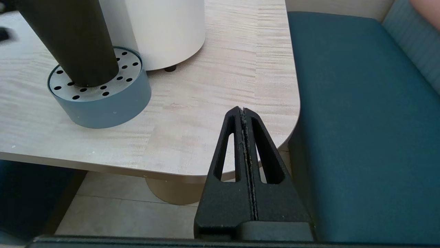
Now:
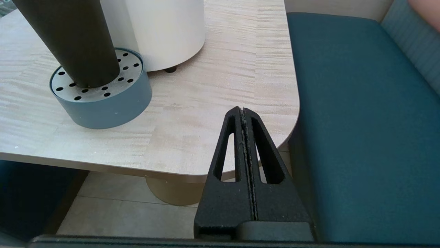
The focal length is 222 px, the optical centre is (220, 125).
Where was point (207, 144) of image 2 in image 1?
[206, 144]
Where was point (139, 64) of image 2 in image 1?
[138, 63]
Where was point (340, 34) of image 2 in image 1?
[341, 34]
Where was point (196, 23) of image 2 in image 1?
[196, 21]
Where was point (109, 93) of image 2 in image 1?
[108, 93]
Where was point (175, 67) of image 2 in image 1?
[175, 66]
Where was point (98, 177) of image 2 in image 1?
[97, 176]
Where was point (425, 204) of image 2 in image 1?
[425, 205]
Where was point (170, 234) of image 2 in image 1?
[170, 233]
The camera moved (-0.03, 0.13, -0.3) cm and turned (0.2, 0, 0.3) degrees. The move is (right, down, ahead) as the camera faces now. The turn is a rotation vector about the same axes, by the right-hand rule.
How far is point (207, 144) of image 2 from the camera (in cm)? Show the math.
In image 1: (206, 144)
Lens distortion: small
Without the rotation = (206, 144) rotated by (-0.2, 0, -0.3) degrees = (206, 145)
Parallax in x = 206 - 207 = -1 px, too small to triangulate
Depth ~ 28.6 cm
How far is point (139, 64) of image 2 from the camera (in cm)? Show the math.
In image 1: (138, 63)
Lens distortion: small
Without the rotation = (138, 63) rotated by (-0.2, 0, -0.3) degrees = (138, 64)
Parallax in x = 138 - 139 = -1 px, too small to triangulate
Depth ~ 31.4 cm
